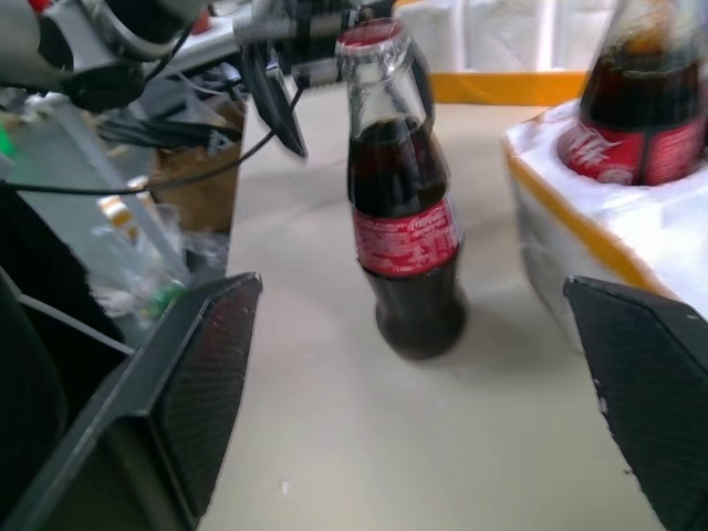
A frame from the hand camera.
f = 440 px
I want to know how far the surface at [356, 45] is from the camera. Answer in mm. 159 mm.
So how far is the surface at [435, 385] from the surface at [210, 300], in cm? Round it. 20 cm.
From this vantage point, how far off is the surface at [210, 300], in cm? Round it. 7 cm.
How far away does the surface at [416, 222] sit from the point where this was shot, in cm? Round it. 19 cm.
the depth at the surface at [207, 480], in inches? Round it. 3 in.
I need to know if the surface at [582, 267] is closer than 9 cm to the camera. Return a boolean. False
